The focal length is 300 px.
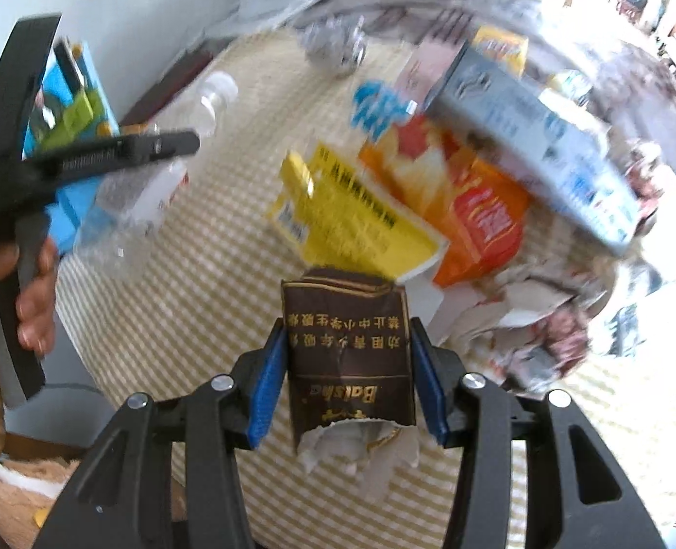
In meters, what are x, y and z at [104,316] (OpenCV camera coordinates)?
(-0.235, 0.048, 0.231)

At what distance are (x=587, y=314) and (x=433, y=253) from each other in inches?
3.78

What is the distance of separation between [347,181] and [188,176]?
6.98 inches

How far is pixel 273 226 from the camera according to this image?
0.727ft

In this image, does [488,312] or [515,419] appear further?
[488,312]

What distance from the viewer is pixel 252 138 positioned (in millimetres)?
261

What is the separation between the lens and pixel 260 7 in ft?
1.184

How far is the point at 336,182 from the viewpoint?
0.190 m

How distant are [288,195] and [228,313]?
0.097 metres

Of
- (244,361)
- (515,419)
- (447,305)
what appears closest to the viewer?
(515,419)

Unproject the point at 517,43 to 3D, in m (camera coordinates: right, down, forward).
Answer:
(0.189, -0.238, 0.200)

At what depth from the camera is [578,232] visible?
17.2cm

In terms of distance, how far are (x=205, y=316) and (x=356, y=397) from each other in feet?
0.501

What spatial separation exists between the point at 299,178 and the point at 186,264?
0.120 meters

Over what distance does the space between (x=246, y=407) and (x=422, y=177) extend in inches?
6.14

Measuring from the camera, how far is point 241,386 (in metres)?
0.081

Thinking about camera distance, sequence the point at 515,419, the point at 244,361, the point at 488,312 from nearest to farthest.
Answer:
the point at 515,419
the point at 244,361
the point at 488,312

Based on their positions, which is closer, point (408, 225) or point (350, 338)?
point (350, 338)

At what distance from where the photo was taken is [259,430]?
2.90 inches

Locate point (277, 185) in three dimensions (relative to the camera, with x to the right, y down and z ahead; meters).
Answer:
(-0.050, -0.073, 0.235)

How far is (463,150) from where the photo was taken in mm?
174

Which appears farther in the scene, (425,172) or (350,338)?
(425,172)

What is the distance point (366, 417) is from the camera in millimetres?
97
